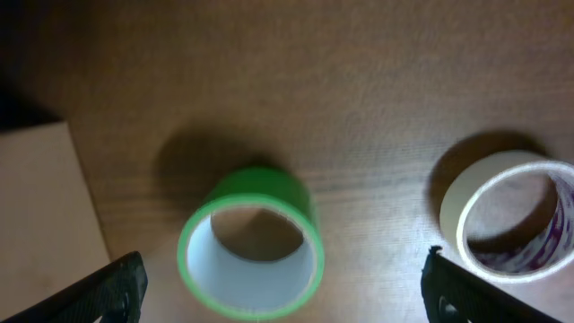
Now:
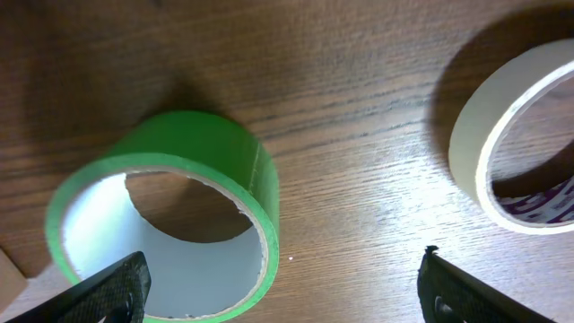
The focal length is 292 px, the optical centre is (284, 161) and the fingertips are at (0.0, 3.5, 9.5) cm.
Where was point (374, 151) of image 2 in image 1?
[388, 209]
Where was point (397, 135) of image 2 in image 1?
[405, 199]
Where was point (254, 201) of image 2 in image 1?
[309, 223]
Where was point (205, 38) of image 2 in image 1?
[287, 126]
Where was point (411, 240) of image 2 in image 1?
[409, 279]
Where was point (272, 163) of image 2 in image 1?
[317, 209]
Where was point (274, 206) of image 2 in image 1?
[319, 232]
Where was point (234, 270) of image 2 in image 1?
[282, 282]
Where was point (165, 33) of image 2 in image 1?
[263, 120]
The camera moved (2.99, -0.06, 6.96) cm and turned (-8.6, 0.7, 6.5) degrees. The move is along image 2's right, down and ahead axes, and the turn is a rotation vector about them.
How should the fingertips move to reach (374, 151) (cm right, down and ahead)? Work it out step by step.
In image 1: (388, 209)
Lens distortion: small, but the shift is too small to rely on once the turn is undone
Depth ≈ 15.1 cm
Right of the camera = (x - centre x) · depth / focal length = (374 - 284) · 15.1 / 292 = 4.7 cm
Down from the camera = (y - centre y) · depth / focal length = (151 - 161) · 15.1 / 292 = -0.5 cm
From the fingertips = (right, down, depth) - fingertips = (4.7, -0.5, 15.1) - (0.0, 3.5, 9.5) = (4.7, -4.0, 5.6) cm
Would the fingertips close on that exact spot? no
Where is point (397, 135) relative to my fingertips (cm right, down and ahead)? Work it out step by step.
In image 1: (405, 199)
Lens distortion: small
Corrected for the turn = (405, 199) rotated by (8.6, -0.7, -6.5) degrees = (401, 141)
Disparity in y = 141 - 135 = 6 px, too small to triangulate
Depth ≈ 14.7 cm
Right of the camera = (x - centre x) · depth / focal length = (397 - 284) · 14.7 / 292 = 5.7 cm
Down from the camera = (y - centre y) · depth / focal length = (135 - 161) · 14.7 / 292 = -1.3 cm
From the fingertips = (right, down, depth) - fingertips = (5.7, -1.3, 14.7) - (0.0, 3.5, 9.5) = (5.7, -4.8, 5.2) cm
Would the fingertips close on that exact spot? no
